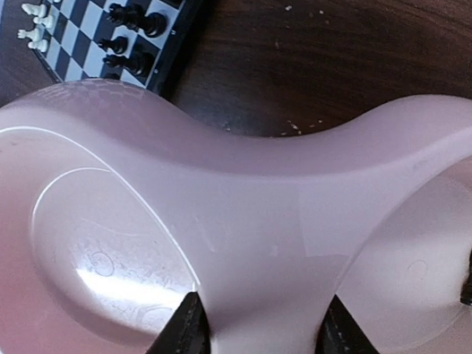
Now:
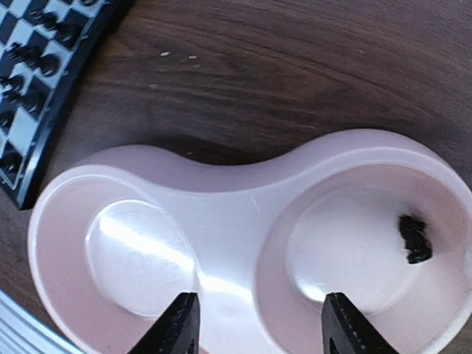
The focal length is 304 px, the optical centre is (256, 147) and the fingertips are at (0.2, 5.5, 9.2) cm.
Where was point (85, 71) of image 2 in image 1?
[196, 28]
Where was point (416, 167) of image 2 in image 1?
out of view
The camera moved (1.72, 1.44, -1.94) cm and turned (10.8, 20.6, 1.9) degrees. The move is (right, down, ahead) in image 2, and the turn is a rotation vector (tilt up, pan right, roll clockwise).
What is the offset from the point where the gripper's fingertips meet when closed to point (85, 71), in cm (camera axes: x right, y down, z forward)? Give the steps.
In image 1: (196, 28)
Lens distortion: too large to triangulate
Estimated depth ≈ 20.5 cm
Right of the camera ≈ -13.2 cm
Down from the camera ≈ -5.9 cm
Offset = (right, down, depth) - fingertips = (-13.2, -5.9, 20.5) - (0.2, 5.5, 9.2) = (-13.4, -11.4, 11.3) cm
Between the fingers? no
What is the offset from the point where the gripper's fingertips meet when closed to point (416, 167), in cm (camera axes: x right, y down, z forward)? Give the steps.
In image 1: out of view, so can't triangulate
Estimated depth ≈ 13.4 cm
Right of the camera ≈ 7.8 cm
Down from the camera ≈ 1.0 cm
Offset = (right, down, depth) - fingertips = (7.8, 1.0, 13.4) - (0.2, 5.5, 9.2) = (7.6, -4.5, 4.2) cm
Between the fingers? no
